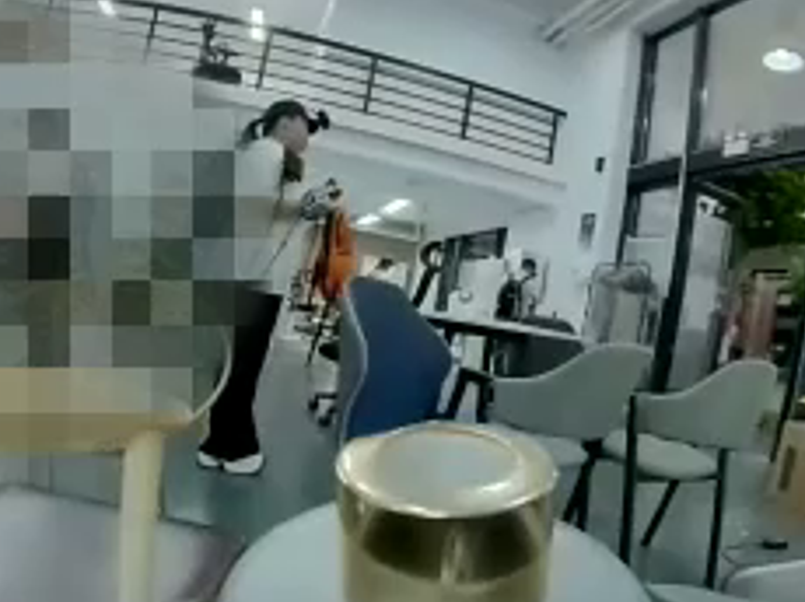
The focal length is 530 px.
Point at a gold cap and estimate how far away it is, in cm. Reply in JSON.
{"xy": [449, 519], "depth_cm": 5.7}
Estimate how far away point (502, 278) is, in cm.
631.5
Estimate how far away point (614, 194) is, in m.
5.739
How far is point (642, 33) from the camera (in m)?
5.445
